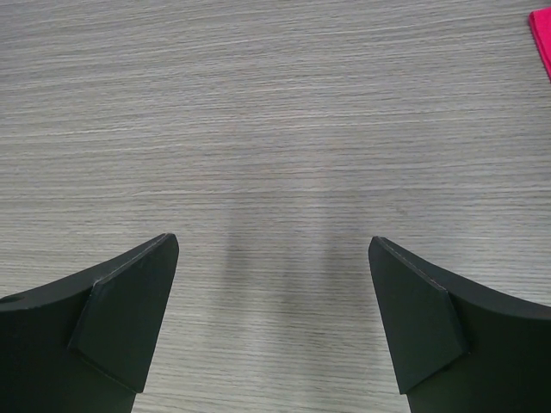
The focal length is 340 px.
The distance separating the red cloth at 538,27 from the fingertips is 226 millimeters.
